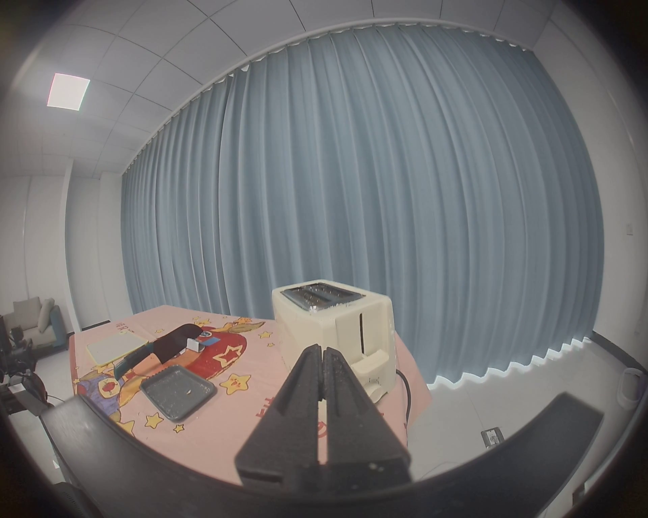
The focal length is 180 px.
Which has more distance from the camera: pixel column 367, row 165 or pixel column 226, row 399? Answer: pixel column 367, row 165
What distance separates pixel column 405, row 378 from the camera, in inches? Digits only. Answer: 9.9
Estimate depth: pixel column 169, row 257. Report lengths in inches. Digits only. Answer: 58.3
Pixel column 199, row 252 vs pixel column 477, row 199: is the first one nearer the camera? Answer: nope
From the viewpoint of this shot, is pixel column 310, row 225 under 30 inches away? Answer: nope
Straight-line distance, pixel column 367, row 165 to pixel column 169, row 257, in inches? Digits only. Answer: 80.1
